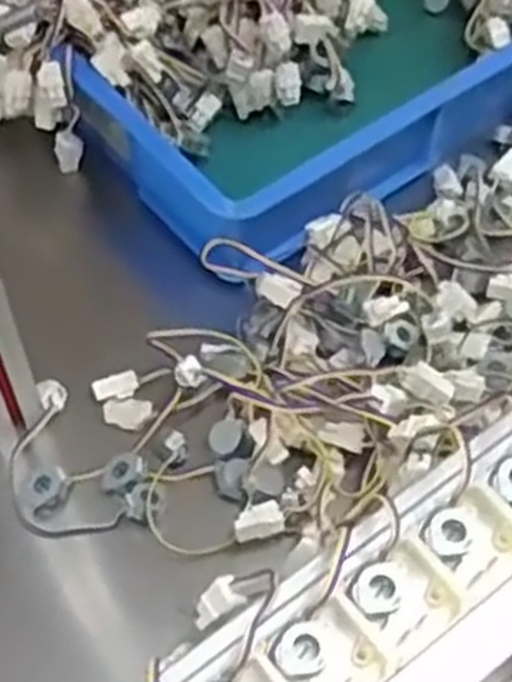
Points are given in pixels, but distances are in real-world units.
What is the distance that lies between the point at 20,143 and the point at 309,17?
27.5 cm

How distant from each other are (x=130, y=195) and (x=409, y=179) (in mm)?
237

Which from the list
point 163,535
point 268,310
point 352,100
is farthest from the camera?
point 352,100

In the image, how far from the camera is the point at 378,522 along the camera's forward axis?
0.511 metres

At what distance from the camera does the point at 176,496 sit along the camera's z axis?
2.164ft

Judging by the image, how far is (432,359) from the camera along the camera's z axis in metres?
0.691

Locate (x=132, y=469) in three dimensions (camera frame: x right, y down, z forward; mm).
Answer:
(-85, 90, 663)

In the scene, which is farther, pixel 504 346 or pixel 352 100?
pixel 352 100

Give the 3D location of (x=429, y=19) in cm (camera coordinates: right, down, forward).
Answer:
(16.5, -30.0, 95.2)

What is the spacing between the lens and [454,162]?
848mm

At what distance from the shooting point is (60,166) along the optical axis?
0.848 meters

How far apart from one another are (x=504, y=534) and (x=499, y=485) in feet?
0.086

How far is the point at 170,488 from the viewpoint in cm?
66.0

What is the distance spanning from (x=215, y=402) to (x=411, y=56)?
0.396 metres

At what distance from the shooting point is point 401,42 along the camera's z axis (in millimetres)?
926

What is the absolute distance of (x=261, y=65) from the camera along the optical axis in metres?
0.830

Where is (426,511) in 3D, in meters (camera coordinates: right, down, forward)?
(0.091, 0.092, 0.508)

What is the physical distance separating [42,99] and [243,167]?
18.5cm

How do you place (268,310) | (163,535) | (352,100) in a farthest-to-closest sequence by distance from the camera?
(352,100) → (268,310) → (163,535)

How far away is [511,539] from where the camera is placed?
501 millimetres

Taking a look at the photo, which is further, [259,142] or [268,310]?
[259,142]

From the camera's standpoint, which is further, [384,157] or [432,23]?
[432,23]

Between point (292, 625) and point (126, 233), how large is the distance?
0.479m
